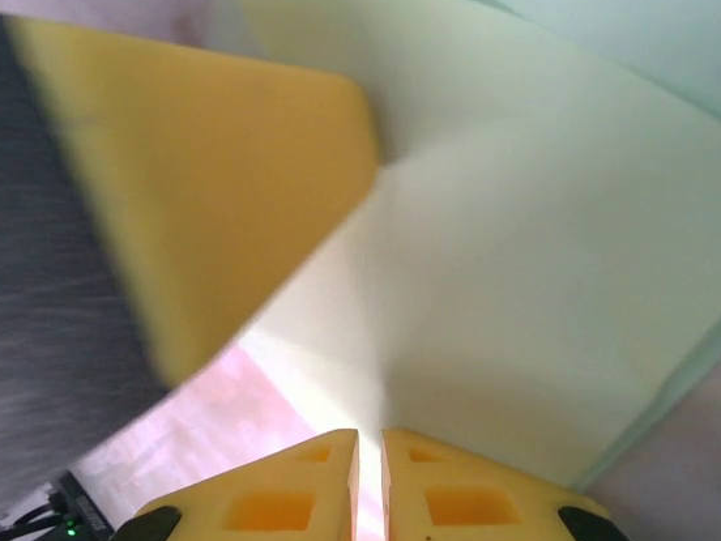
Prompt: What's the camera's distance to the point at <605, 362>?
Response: 6.2 centimeters

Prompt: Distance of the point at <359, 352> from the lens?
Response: 9.6 centimeters

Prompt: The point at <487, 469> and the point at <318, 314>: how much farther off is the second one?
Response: 2.8 centimeters

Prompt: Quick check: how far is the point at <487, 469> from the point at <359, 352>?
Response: 3.2 centimeters

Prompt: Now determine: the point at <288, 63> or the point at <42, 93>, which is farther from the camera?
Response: the point at <288, 63>

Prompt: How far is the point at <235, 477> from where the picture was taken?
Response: 7.2 centimeters

